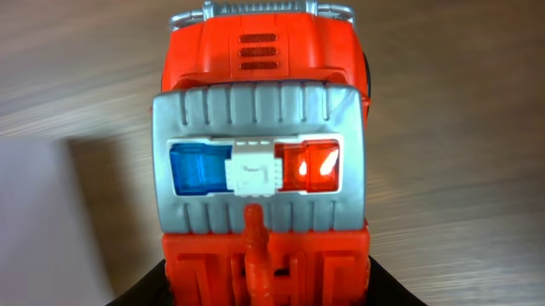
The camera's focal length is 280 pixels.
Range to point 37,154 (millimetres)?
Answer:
roughly 244 mm
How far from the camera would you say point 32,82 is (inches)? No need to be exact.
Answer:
roughly 10 in
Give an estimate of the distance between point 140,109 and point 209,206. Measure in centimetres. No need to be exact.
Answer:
roughly 22 cm
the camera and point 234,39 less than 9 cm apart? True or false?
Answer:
true
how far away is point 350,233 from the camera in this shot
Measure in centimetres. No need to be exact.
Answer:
roughly 6 cm
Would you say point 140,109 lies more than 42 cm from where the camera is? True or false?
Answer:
false
